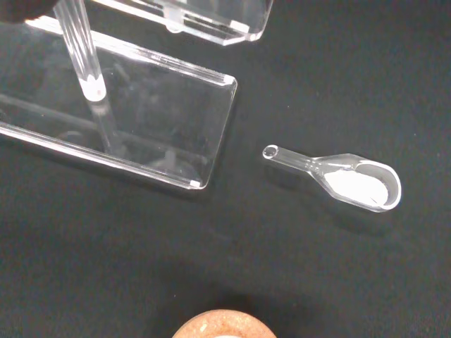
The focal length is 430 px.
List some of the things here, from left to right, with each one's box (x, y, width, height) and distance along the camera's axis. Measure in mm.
clear plastic tray: [0, 17, 237, 172]; 326 mm
clear plastic tray: [92, 0, 181, 45]; 154 mm
glass weighing funnel: [263, 145, 139, 68]; 328 mm

